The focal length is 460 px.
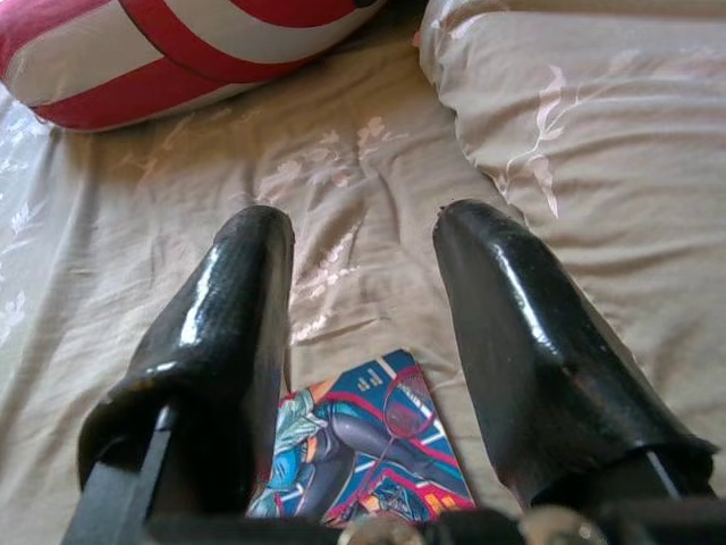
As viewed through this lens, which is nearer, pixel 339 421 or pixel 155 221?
pixel 339 421

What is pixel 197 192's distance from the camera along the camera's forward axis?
58.4cm

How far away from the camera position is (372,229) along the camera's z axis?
0.482m

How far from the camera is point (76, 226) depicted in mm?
588

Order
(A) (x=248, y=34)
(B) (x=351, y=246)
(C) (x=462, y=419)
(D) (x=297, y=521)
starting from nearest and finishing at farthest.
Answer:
(D) (x=297, y=521), (C) (x=462, y=419), (B) (x=351, y=246), (A) (x=248, y=34)

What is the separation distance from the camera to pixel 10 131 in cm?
78.1

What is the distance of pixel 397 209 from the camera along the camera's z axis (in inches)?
19.37

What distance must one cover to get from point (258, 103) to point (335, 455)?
51.2 cm

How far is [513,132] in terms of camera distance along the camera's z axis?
0.410 metres

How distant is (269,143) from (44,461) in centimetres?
42.7

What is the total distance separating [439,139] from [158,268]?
0.359 meters

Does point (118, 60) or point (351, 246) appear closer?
point (351, 246)

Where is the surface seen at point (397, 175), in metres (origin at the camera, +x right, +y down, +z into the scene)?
(0.043, -0.107, 0.522)

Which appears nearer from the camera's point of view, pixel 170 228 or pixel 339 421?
pixel 339 421

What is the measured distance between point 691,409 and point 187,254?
1.573ft

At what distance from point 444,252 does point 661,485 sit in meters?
0.057

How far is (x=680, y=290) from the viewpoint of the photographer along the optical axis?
0.921 ft

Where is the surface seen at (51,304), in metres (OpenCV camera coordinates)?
(-0.350, 0.041, 0.514)

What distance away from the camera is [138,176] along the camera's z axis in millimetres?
630

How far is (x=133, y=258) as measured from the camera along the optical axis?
0.537 m

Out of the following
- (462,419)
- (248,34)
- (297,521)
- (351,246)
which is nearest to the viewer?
(297,521)

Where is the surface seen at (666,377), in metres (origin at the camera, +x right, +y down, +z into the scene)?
(0.196, 0.069, 0.287)
